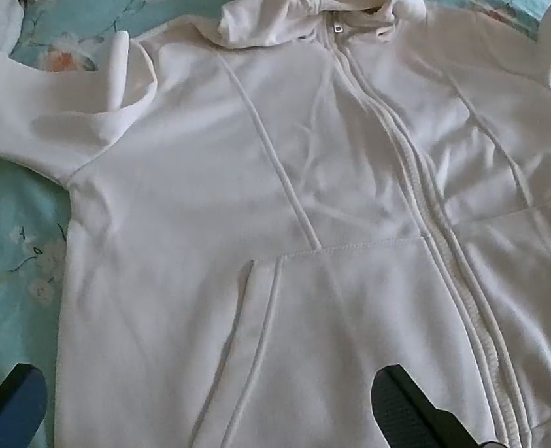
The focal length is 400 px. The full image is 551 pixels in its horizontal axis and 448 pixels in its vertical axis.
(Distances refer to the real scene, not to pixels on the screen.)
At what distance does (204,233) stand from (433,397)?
7.17 inches

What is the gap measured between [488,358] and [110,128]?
337 mm

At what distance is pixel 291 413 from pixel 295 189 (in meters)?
0.16

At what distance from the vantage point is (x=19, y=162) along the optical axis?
0.30 meters

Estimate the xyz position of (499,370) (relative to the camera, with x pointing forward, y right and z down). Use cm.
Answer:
(20.6, 13.9, 8.3)

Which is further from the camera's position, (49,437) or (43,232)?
(43,232)

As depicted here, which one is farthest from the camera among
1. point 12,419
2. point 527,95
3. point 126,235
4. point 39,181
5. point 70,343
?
point 527,95

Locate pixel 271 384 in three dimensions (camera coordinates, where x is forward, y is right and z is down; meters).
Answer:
(0.212, 0.000, 0.088)

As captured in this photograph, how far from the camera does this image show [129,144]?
32.6 centimetres

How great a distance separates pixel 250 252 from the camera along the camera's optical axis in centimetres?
26.5

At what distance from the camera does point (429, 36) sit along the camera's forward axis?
1.452 feet

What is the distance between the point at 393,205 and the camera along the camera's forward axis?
11.46 inches

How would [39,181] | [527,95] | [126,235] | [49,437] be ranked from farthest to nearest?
[527,95] > [39,181] > [126,235] > [49,437]

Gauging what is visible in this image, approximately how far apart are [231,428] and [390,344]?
10.2 cm

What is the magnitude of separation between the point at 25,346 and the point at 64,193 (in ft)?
0.45

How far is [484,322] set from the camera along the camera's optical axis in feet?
0.75

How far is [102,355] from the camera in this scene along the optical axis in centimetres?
21.7

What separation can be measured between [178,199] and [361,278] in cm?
14.3

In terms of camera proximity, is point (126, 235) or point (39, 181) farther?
point (39, 181)

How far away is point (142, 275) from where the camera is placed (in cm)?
25.3

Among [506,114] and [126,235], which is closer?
[126,235]

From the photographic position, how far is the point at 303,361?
0.722ft

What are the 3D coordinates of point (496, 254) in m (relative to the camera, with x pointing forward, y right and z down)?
(0.259, 0.160, 0.019)
